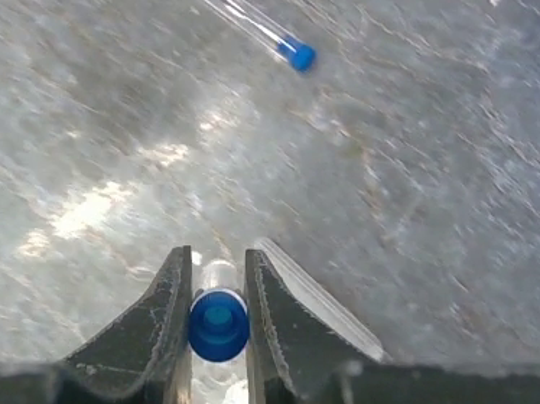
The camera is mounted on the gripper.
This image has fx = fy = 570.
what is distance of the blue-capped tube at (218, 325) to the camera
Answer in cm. 11.7 cm
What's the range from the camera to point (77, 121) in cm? 31.2 cm
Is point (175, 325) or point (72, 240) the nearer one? Point (175, 325)
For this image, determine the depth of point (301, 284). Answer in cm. 28.2 cm
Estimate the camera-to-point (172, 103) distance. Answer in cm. 30.6 cm
